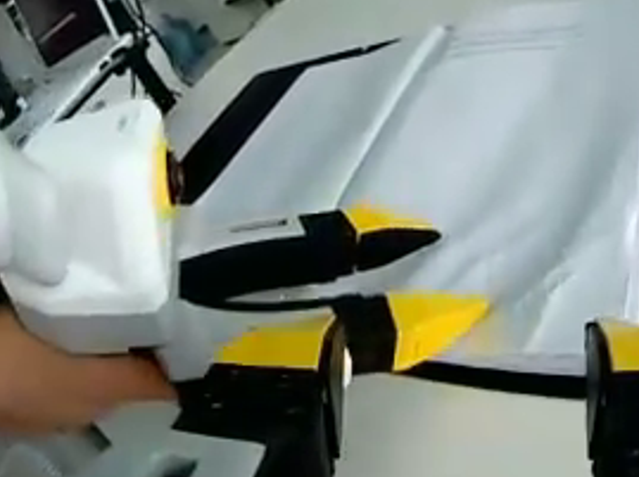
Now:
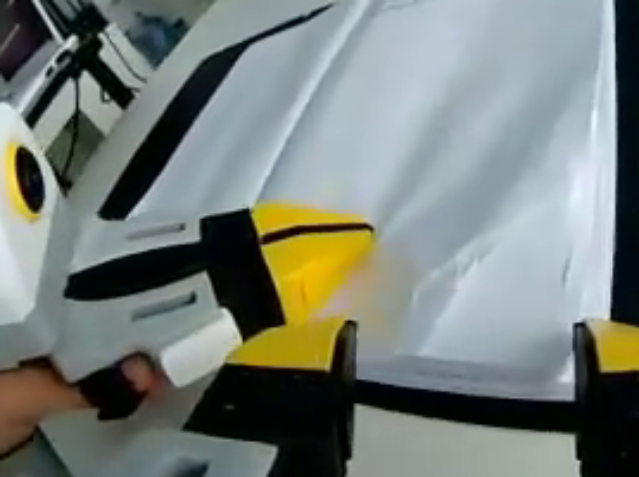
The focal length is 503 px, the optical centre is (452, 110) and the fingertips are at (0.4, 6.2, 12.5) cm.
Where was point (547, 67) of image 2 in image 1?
[598, 122]
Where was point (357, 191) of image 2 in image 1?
[430, 205]
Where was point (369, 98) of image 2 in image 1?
[440, 132]
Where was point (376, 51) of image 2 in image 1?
[442, 91]
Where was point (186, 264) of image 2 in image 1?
[292, 257]
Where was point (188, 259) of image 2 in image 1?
[294, 252]
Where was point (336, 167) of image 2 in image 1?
[411, 184]
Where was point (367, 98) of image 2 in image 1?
[437, 132]
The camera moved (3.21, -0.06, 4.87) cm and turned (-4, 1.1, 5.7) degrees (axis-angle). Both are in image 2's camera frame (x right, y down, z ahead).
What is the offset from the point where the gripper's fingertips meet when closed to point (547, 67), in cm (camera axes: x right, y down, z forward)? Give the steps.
Same point in image 1: (598, 122)
Lens distortion: too large to triangulate
Estimated depth ≈ 22.5 cm
Right of the camera = (x - centre x) × depth / focal length = (547 - 452) × 22.5 / 503 = 4.2 cm
Down from the camera = (y - centre y) × depth / focal length = (67 - 110) × 22.5 / 503 = -1.9 cm
From the fingertips = (right, down, depth) - fingertips = (4.2, -1.9, 22.5) - (0.4, 6.2, 12.5) = (3.8, -8.1, 10.0) cm
Between the fingers? no
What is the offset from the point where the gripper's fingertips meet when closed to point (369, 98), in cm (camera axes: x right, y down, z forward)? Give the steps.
Same point in image 1: (440, 132)
Lens distortion: small
With the camera's turn undone = (440, 132) rotated by (4, -1.1, -5.7) degrees = (431, 98)
Parallax in x = 431 - 369 = 62 px
Pixels from centre = 431 - 452 = -21 px
Depth = (focal length × move right - pixels from centre × move ahead) / parallax = (503 × 3.21 - (-21) × 4.87) / 62 = (1614.63 - (-102.27)) / 62 = 1716.9 / 62 = 27.7 cm
Right of the camera = (x - centre x) × depth / focal length = (369 - 452) × 27.7 / 503 = -4.6 cm
Down from the camera = (y - centre y) × depth / focal length = (98 - 110) × 27.7 / 503 = -0.7 cm
From the fingertips = (right, down, depth) - fingertips = (-4.6, -0.7, 27.7) - (0.4, 6.2, 12.5) = (-5.0, -6.9, 15.2) cm
Between the fingers? no
